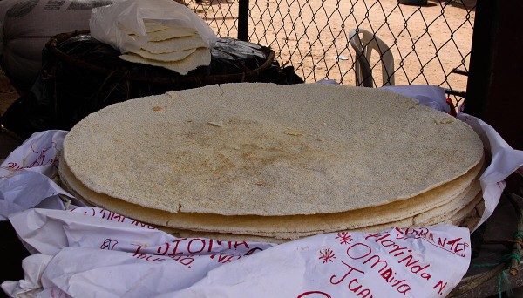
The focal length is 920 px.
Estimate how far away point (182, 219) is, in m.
1.621
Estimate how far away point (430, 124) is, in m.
1.988
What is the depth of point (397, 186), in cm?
168.5
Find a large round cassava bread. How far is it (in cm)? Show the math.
Position in the image: (278, 224)
Endpoints: (65, 186), (480, 196)
Size in pixels = √((480 - 65)² + (196 - 186)²) = 415 px
Actual size ≈ 73.0 cm
Depth = focal length · actual size / size in pixels = 920 · 73.0 / 415 = 161.8 cm
